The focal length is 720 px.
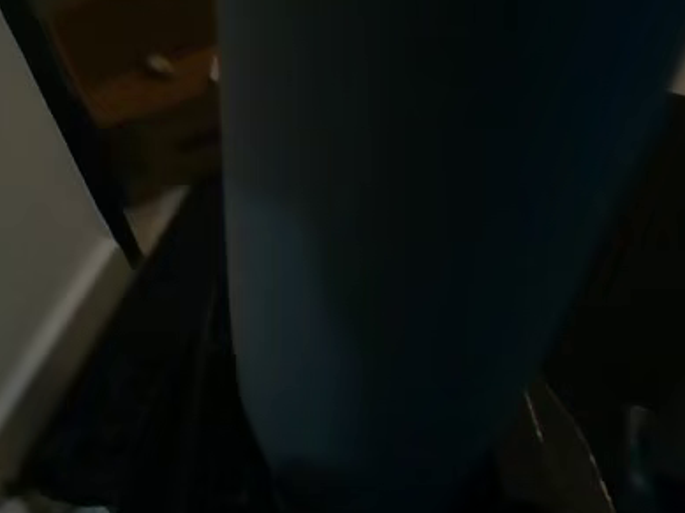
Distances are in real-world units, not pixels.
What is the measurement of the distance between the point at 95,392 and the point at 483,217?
2.946 ft

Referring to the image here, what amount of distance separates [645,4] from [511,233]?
0.018 meters

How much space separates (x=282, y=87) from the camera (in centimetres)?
5.0

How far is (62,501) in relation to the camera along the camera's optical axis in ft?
2.611

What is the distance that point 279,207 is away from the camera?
0.056 metres

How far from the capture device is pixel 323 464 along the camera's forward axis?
0.065 m

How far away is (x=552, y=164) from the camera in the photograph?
5.0 cm

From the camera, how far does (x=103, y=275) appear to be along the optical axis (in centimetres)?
88.7

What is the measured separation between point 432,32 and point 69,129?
755mm

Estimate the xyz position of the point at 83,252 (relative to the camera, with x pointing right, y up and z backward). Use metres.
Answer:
(-0.310, 0.004, -0.839)

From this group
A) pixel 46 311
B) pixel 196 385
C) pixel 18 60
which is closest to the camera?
pixel 196 385

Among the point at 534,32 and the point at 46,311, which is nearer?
the point at 534,32

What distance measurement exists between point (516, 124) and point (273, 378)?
30 mm

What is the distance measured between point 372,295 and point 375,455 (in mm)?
16

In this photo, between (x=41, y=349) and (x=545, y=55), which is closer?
(x=545, y=55)

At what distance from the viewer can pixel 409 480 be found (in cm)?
6.7

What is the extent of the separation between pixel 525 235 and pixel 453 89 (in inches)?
0.52

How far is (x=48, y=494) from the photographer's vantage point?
0.807m

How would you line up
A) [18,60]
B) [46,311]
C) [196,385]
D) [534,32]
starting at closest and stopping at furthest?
[534,32] → [196,385] → [18,60] → [46,311]

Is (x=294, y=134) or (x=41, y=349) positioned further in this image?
(x=41, y=349)

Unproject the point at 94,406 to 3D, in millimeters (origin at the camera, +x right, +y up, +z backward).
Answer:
(-303, -182, -865)

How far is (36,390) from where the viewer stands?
815 millimetres

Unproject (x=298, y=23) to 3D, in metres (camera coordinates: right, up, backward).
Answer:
(-0.003, 0.015, -0.046)
